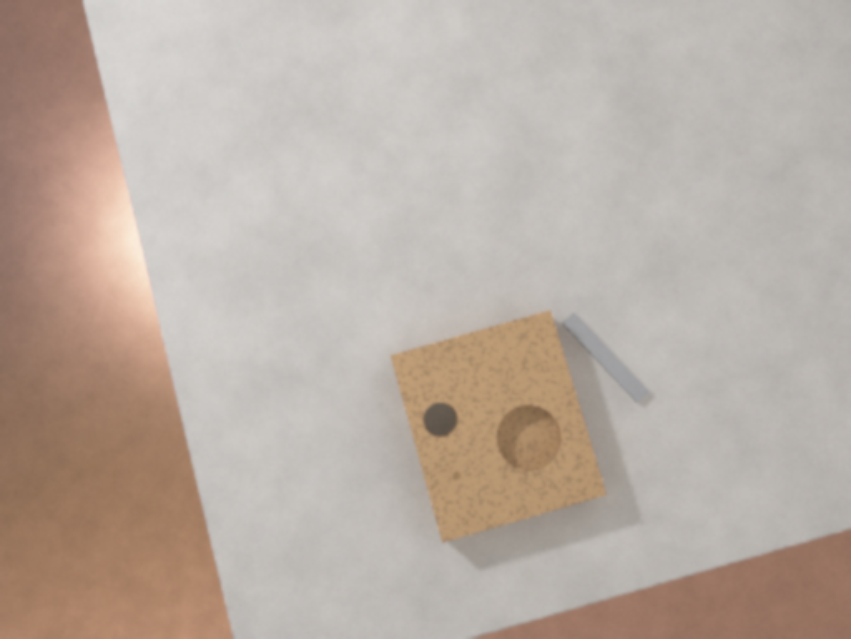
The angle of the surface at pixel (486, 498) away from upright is 90°.
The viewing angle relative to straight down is 7°.
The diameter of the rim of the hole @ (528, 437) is 5.2 cm.
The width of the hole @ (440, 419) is 2.8 cm.
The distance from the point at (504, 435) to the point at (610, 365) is 10.8 cm.
